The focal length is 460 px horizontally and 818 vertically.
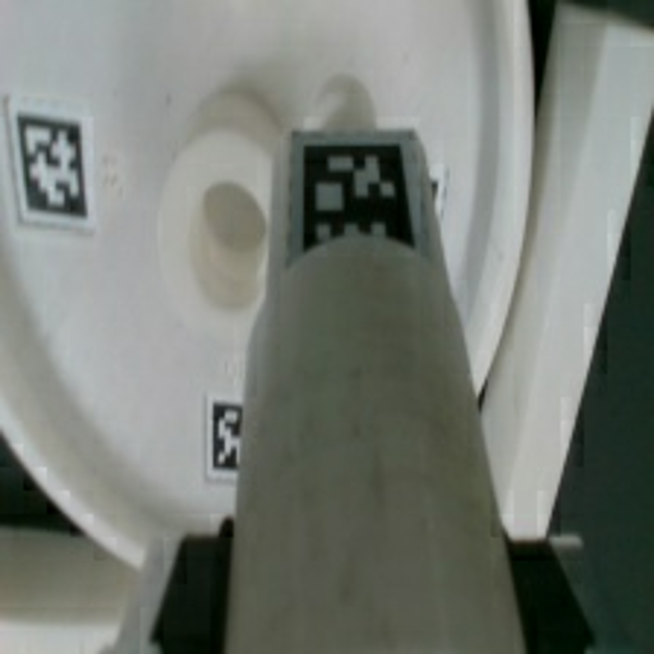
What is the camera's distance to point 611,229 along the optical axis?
0.505 ft

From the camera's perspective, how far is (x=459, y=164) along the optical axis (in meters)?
0.168

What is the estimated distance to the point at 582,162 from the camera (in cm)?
14.7

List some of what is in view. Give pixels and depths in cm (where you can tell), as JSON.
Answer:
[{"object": "leg", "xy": [363, 410]}, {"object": "disc", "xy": [132, 351], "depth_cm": 17.6}]

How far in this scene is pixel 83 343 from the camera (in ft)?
0.568

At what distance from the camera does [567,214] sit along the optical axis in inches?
5.95

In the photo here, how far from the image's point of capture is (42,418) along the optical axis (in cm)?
17.4

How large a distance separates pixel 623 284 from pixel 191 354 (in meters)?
0.175

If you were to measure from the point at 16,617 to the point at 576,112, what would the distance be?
0.234 metres

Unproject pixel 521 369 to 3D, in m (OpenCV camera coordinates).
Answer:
(0.069, 0.010, 0.168)

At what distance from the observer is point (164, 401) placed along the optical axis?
183 mm

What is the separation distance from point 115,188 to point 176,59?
0.034 metres

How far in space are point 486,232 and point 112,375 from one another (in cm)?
14.5

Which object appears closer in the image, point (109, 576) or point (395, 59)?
point (395, 59)

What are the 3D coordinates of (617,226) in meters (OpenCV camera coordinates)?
(0.095, -0.018, 0.154)

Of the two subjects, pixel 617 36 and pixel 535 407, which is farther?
pixel 535 407

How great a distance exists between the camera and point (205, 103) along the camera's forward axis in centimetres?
15.5

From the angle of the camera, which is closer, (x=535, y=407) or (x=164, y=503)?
(x=535, y=407)
